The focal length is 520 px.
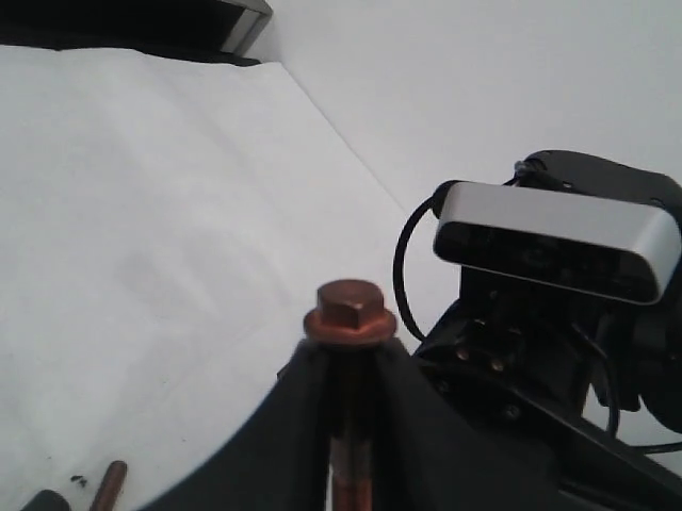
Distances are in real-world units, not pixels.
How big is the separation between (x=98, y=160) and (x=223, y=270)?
12.7cm

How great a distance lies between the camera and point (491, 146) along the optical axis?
696 mm

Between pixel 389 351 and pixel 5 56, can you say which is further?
pixel 5 56

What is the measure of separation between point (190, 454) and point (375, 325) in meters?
0.245

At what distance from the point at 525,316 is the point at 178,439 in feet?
0.693

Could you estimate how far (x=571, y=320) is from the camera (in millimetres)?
209

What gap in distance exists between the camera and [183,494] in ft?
0.206

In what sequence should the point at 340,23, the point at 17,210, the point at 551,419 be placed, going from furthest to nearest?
the point at 340,23 > the point at 17,210 > the point at 551,419

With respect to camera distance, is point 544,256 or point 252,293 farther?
point 252,293

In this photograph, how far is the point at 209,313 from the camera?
0.384m

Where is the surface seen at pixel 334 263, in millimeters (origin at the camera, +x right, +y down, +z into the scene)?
(-8, 32, 549)

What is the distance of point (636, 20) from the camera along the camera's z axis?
23.51 inches

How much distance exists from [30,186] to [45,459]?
180 mm

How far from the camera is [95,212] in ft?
1.222

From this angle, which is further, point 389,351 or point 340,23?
point 340,23

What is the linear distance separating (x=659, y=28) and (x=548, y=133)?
6.21 inches

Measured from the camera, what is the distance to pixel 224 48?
772 millimetres

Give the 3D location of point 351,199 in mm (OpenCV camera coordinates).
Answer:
(12, -43, 680)

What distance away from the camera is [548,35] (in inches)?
25.13

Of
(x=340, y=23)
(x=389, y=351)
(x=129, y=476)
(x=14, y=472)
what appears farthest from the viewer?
(x=340, y=23)

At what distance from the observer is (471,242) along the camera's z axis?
0.187 meters

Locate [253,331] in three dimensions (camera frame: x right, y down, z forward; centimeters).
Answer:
(-6.8, 7.6, 40.3)

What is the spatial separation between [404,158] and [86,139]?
446 mm
